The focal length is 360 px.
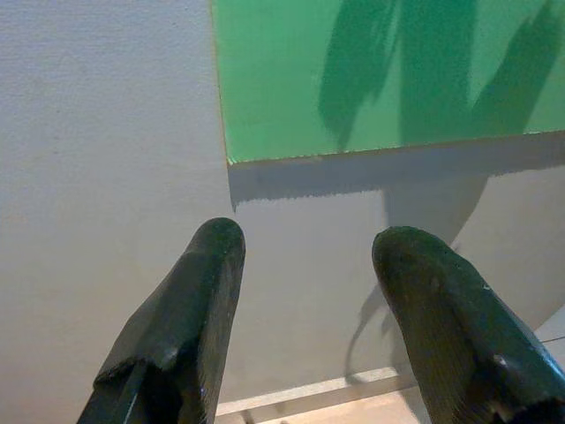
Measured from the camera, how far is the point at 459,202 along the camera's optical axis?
39.7 cm

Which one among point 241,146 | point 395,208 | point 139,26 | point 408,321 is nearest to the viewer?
point 408,321

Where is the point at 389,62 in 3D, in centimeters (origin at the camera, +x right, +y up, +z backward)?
(7.2, 10.3, -25.0)

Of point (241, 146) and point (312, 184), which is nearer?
point (241, 146)

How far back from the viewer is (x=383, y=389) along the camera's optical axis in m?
0.775

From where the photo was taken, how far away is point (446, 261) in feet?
0.247

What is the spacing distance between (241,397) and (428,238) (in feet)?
2.259

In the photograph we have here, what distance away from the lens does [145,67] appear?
0.757ft

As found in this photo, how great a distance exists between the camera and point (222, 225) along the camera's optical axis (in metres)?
0.095

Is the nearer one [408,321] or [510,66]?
[408,321]

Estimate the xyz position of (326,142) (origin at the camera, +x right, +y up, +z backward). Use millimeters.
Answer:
(32, 54, -283)

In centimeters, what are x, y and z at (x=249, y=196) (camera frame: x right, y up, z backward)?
(-3.2, 1.3, -32.0)

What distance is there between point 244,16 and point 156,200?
163 mm

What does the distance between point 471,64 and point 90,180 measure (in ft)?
0.991

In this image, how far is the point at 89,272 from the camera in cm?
34.6

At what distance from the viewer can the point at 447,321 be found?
66 mm

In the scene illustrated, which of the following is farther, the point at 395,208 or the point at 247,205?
the point at 395,208

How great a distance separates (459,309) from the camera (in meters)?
0.064

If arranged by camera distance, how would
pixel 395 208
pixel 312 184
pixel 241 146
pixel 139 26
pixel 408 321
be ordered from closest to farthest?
1. pixel 408 321
2. pixel 139 26
3. pixel 241 146
4. pixel 312 184
5. pixel 395 208

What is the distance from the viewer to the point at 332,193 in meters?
0.341

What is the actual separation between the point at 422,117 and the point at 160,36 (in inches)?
7.91

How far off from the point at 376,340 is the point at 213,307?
627 mm

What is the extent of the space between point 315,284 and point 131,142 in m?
0.275
